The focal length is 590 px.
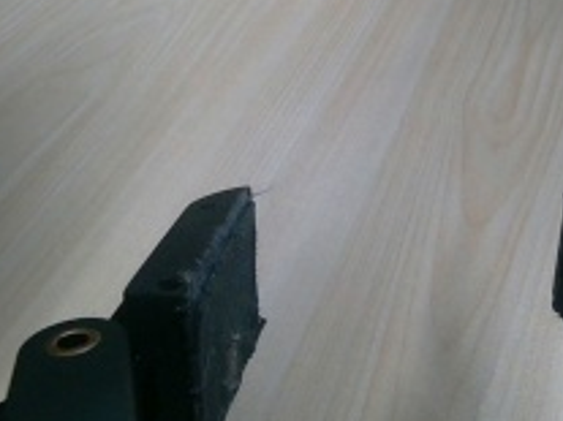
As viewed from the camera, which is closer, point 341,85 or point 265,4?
point 341,85

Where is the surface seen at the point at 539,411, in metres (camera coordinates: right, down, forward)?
(0.066, 0.051, 0.144)

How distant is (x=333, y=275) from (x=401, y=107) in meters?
0.079

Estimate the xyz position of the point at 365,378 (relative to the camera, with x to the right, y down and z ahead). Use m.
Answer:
(0.023, 0.045, 0.157)

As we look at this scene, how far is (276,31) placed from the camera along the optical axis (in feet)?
0.862

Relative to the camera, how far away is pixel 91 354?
0.068 m

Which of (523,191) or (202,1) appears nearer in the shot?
(523,191)

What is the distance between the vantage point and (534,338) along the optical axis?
6.17 inches

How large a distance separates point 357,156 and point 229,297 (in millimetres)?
132

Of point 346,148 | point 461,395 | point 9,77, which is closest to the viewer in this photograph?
point 461,395

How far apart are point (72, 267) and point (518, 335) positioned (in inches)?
5.36

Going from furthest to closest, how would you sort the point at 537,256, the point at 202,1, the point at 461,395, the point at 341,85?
the point at 202,1, the point at 341,85, the point at 537,256, the point at 461,395

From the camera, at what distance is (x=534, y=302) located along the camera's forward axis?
0.163m

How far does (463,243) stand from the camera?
179 mm

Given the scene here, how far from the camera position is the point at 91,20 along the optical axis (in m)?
0.285

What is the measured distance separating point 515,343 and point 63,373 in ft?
0.418

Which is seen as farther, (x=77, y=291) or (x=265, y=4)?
(x=265, y=4)

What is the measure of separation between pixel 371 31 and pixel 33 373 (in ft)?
0.729

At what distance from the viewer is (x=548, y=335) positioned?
0.156 metres

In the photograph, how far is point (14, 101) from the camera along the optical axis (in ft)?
0.824

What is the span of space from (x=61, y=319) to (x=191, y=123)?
8.6 centimetres

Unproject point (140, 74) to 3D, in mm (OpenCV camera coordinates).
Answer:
(-58, -57, 253)

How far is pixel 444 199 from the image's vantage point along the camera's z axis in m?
0.191
